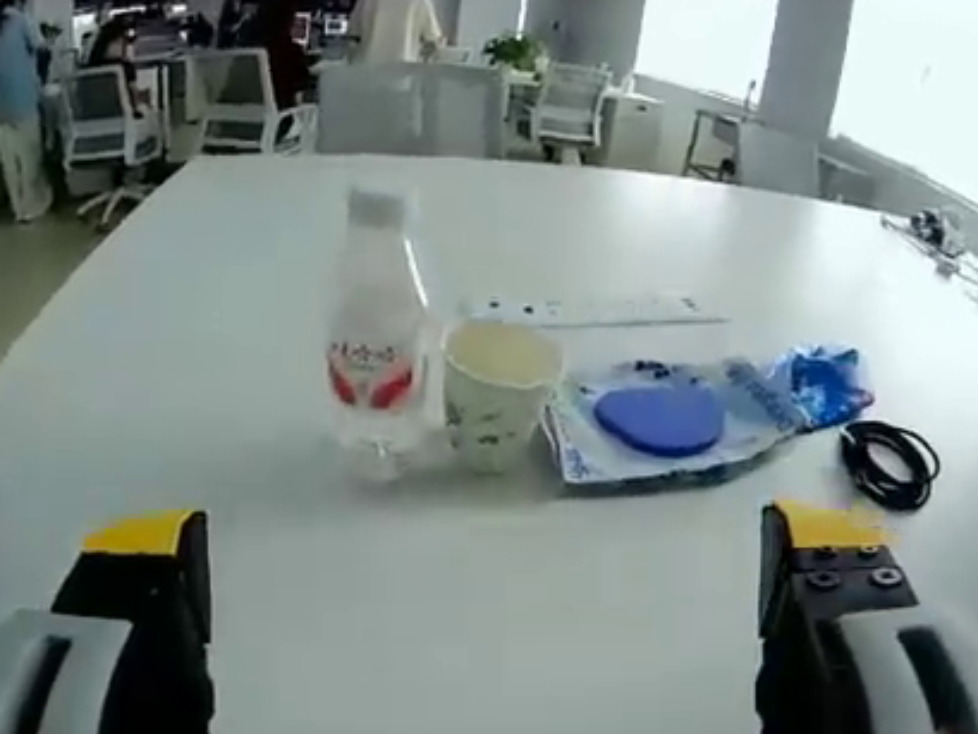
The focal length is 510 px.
depth of the thin white strip at pixel (594,312) ... 50.0 cm
width (the paper cup at pixel (498,390)) ... 5.8 cm
the blue packet at pixel (816,381) or the red label at pixel (390,381) in front ... The red label
the white table at pixel (493,706)/the paper cup at pixel (498,390) closer to camera ... The white table
the paper cup at pixel (498,390) long side ... 9.3 cm
